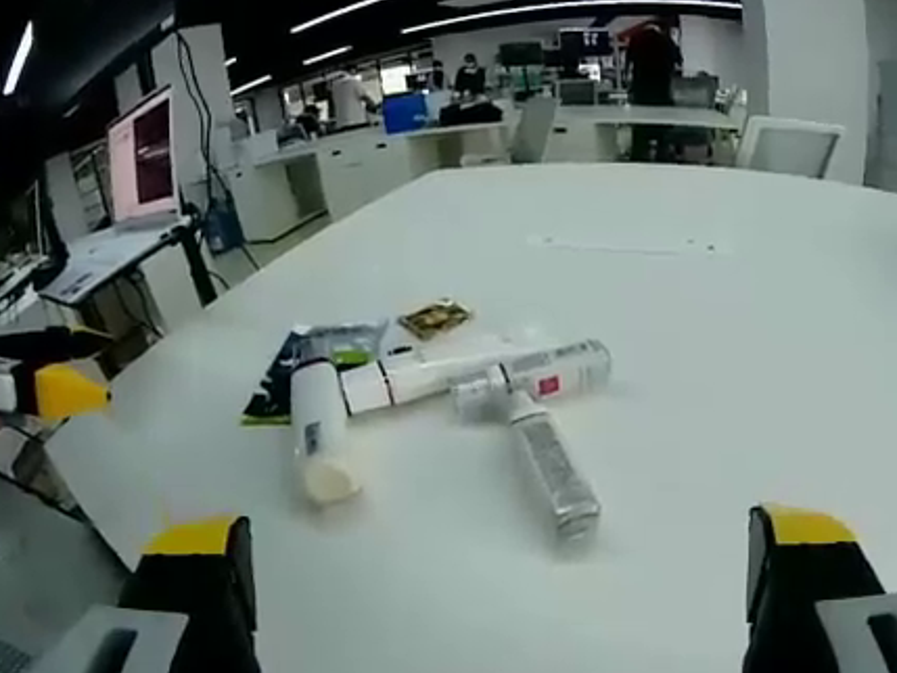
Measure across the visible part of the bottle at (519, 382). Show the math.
Real size ≈ 12.1 cm
Edge pixels: (453, 400), (609, 358)
Size in pixels = √((609 - 453)² + (400 - 358)²) = 162 px
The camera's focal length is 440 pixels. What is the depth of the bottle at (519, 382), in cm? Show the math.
Depth = focal length · real size / size in pixels = 440 · 12.1 / 162 = 32.9 cm
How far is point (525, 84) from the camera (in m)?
5.349
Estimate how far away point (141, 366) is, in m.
0.457
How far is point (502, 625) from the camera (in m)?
0.186
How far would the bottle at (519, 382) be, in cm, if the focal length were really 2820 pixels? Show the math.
Depth = focal length · real size / size in pixels = 2820 · 12.1 / 162 = 210.6 cm
